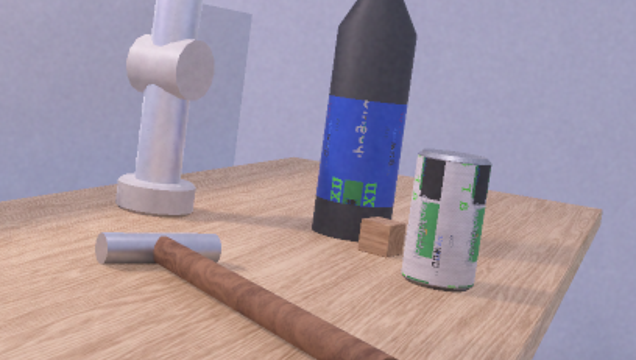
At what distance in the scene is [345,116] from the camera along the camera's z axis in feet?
3.415

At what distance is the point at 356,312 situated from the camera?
2.482ft

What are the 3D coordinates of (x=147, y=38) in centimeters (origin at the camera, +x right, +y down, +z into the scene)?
(-19.2, -16.0, 104.3)

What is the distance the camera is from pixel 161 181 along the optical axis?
40.94 inches

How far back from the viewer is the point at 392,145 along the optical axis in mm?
1050

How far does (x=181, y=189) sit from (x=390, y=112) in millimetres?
244

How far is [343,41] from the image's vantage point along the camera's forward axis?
41.05 inches

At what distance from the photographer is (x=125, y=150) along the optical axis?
1478 mm

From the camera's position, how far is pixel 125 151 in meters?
1.478

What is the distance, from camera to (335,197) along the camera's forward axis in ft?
3.449

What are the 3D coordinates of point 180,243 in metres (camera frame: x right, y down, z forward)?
(-0.116, 0.054, 0.790)

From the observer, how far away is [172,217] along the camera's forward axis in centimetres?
103.8

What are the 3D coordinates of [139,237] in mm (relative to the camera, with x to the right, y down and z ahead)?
(-152, 50, 795)
